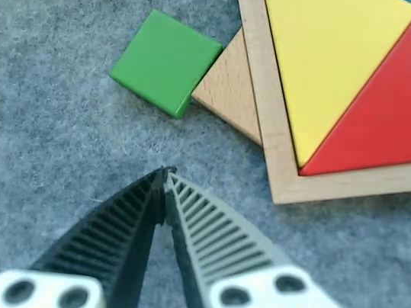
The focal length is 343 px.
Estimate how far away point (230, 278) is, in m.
0.077
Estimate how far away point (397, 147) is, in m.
0.113
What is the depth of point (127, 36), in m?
0.160
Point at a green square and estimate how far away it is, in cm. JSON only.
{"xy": [166, 62], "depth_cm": 14.0}
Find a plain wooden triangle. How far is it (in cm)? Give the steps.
Location: (230, 88)
Endpoints: (193, 97), (252, 87)
Size in the image = sqrt((252 - 193)**2 + (97 - 87)**2) = 60 px
Real size ~ 2.3 cm
Depth = focal length * real size / size in the image = 343 * 2.3 / 60 = 13.1 cm
